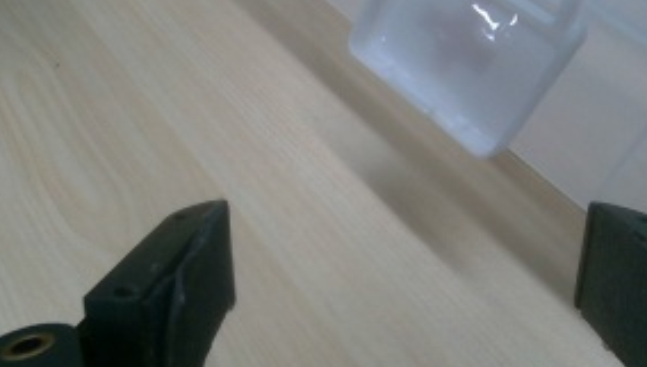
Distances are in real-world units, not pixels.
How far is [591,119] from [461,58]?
92mm

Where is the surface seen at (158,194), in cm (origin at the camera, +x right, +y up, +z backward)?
(-7.2, -0.5, -22.3)

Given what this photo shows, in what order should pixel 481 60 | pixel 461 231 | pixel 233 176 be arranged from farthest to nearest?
pixel 233 176
pixel 461 231
pixel 481 60

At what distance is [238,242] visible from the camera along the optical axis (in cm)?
20.7

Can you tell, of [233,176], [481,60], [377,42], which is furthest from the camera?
[233,176]

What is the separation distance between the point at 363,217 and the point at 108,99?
0.143m

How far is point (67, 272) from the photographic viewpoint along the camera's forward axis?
21.2 cm

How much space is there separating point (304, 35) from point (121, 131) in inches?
3.94

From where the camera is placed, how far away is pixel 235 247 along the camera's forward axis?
0.676ft

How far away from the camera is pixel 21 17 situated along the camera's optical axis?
11.37 inches

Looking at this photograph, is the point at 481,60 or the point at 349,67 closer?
the point at 481,60

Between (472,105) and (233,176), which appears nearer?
(472,105)

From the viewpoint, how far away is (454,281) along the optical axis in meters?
0.186

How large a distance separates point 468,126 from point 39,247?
0.606 feet

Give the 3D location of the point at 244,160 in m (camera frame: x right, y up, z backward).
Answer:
(-0.034, 0.010, -0.225)

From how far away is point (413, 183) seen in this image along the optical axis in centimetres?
20.7

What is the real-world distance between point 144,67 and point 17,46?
7.8 cm

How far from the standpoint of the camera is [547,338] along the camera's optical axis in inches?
6.77

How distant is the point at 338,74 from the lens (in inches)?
9.45

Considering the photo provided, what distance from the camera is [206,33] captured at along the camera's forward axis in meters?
0.264

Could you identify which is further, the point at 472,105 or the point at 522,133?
the point at 522,133

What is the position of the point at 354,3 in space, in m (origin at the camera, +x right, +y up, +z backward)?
(0.017, 0.094, -0.259)

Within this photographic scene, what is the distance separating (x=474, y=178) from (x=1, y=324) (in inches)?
7.91
